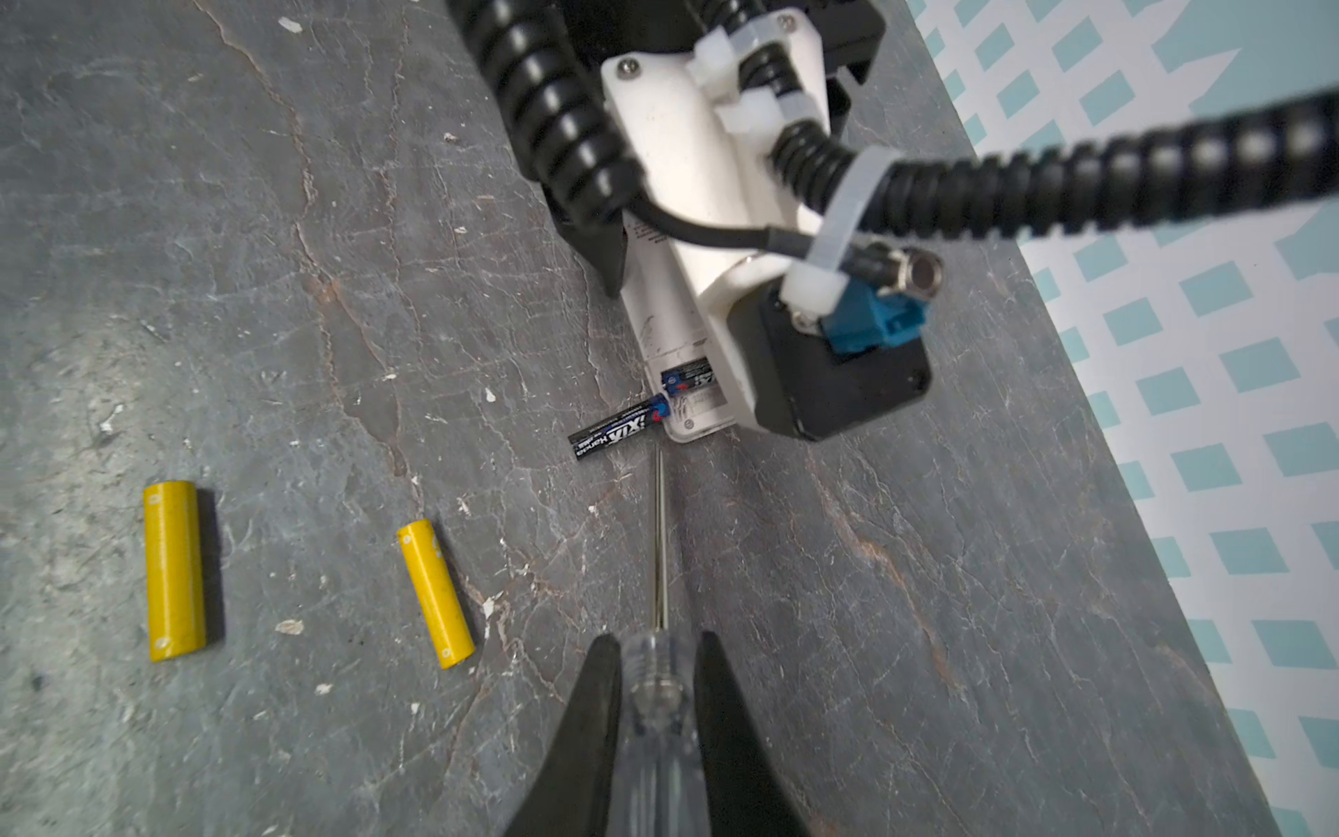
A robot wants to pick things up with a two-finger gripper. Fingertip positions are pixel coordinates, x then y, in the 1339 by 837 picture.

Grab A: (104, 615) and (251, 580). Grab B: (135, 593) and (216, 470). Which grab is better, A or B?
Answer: A

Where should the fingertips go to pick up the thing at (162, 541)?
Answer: [[94, 588], [256, 549]]

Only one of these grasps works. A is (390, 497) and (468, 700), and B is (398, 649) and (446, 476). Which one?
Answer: A

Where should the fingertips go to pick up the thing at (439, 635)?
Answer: [[380, 619], [485, 566]]

